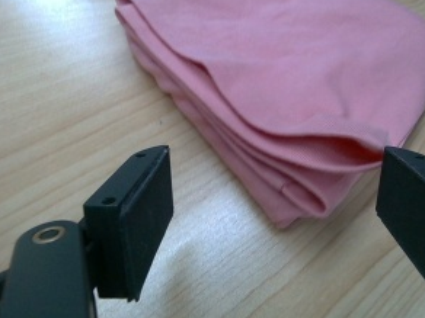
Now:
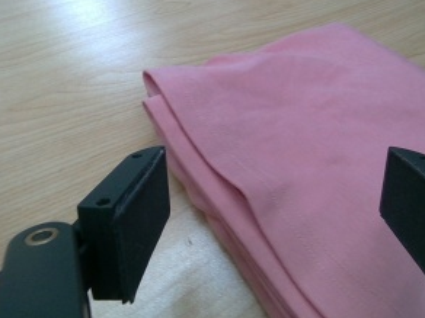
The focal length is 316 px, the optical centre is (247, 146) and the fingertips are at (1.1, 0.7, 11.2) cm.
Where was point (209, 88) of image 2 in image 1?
[175, 0]
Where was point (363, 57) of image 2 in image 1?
out of view
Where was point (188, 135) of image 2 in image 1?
[157, 33]
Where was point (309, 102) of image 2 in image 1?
[265, 13]
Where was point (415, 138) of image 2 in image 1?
[353, 36]
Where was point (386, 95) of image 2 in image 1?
[331, 6]
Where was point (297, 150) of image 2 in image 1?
[253, 46]
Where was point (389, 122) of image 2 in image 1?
[332, 25]
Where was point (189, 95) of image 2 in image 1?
[157, 4]
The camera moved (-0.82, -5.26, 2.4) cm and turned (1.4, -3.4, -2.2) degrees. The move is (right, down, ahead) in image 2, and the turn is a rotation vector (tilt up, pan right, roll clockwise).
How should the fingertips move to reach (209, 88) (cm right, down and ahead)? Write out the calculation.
Same point in image 1: (175, 0)
Lens distortion: small
Without the rotation = (175, 0) rotated by (-1.4, 3.4, 2.2) degrees = (201, 9)
Parallax in y = 9 − 88 = -79 px
Pixels from centre = 9 − 146 = -137 px
Depth = (focal length × move down − pixels from centre × move ahead) ÷ parallax = (316 × (-5.26) − (-137) × 2.4) ÷ (-79) = (-1662.16 − (-328.8)) ÷ (-79) = -1333.36 ÷ (-79) = 16.9 cm
Right of the camera = (x − centre x) × depth ÷ focal length = (209 − 247) × 16.9 ÷ 316 = -2.0 cm
Down from the camera = (y − centre y) × depth ÷ focal length = (88 − 146) × 16.9 ÷ 316 = -3.1 cm
From the fingertips = (right, down, depth) − fingertips = (-2.0, -3.1, 16.9) − (1.1, 0.7, 11.2) = (-3.1, -3.8, 5.7) cm
If I closed now, would that point be between the fingertips? no
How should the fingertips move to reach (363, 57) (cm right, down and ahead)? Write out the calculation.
Same point in image 1: out of view, so can't triangulate
Depth ≈ 19.9 cm
Right of the camera = (x − centre x) × depth ÷ focal length = (363 − 247) × 19.9 ÷ 316 = 7.3 cm
Down from the camera = (y − centre y) × depth ÷ focal length = (57 − 146) × 19.9 ÷ 316 = -5.6 cm
From the fingertips = (right, down, depth) − fingertips = (7.3, -5.6, 19.9) − (1.1, 0.7, 11.2) = (6.2, -6.3, 8.7) cm
If I closed now, would that point be between the fingertips? no
